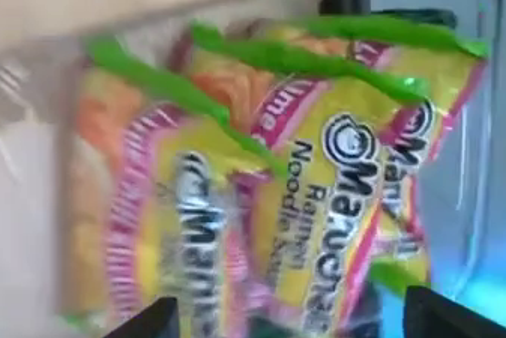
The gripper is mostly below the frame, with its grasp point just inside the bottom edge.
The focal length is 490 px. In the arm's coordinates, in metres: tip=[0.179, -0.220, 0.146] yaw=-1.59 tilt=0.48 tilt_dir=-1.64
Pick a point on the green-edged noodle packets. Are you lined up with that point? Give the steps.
Green-edged noodle packets: at (269, 227)
Going straight down, the gripper lands at: (112, 173)
Gap right in the picture ≈ 0.043 m
Gap up in the picture ≈ -0.010 m
Picture right, in the arm's axes = (cos(yaw), sin(yaw)) = (cos(-1.59), sin(-1.59)) = (-0.019, -1.000)
Picture up, in the arm's axes = (-sin(yaw), cos(yaw)) = (1.000, -0.019)
Move = gap right × picture right + gap up × picture up = 0.043 × (-0.019, -1.000) + (-0.010) × (1.000, -0.019) = (-0.011, -0.043) m
Target = tip + move = (0.179, -0.220) + (-0.011, -0.043) = (0.168, -0.263) m
Distance to move = √((-0.011)² + (-0.043)²) = 0.044 m
Lined up (within 0.02 m)? 0.044 ≥ 0.02, so no
